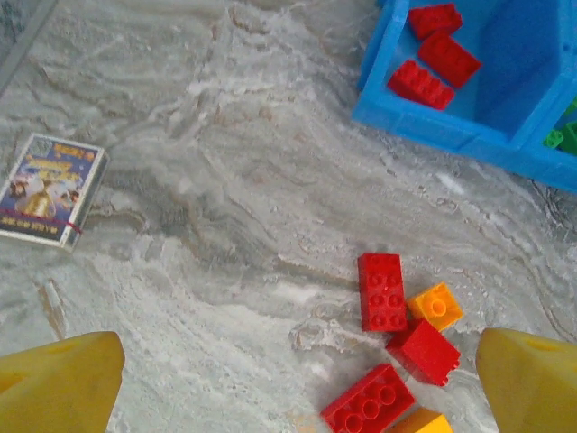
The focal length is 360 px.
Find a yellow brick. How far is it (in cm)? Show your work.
Pixel: (435, 306)
Edge pixels: (424, 292), (446, 327)
Span in pixels = √((446 − 424)² + (327 − 292)²) = 41 px
True span ≈ 3.2 cm
Distance from the camera = focal length × true span / span in pixels = 360 × 3.2 / 41 = 28.1 cm
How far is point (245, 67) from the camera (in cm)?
37.1
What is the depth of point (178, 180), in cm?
31.6
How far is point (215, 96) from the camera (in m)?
0.35
